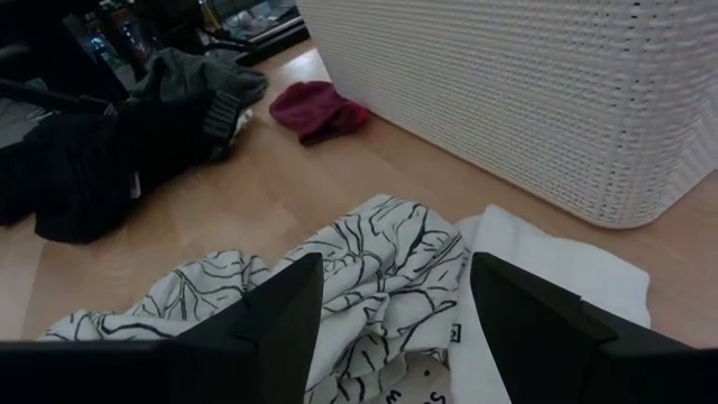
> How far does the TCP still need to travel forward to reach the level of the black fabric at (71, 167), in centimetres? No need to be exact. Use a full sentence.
The forward distance from the fingertips along the gripper's axis to the black fabric at (71, 167) is 23 cm.
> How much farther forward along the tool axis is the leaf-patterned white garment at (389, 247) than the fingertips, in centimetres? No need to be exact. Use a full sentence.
Looking down the gripper's axis, the fingertips are behind the leaf-patterned white garment at (389, 247) by 6 cm.
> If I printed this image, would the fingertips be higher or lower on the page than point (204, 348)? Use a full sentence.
The fingertips are higher in the image.
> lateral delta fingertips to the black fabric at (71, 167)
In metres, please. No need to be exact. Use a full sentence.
The left/right displacement of the black fabric at (71, 167) relative to the tool tip is 0.29 m left.
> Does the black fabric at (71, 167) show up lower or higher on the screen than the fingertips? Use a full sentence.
In the camera image, the black fabric at (71, 167) appears higher than the fingertips.
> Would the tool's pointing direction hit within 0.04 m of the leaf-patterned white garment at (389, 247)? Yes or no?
Yes
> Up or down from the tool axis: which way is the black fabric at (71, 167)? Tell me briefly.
The gripper should go down.
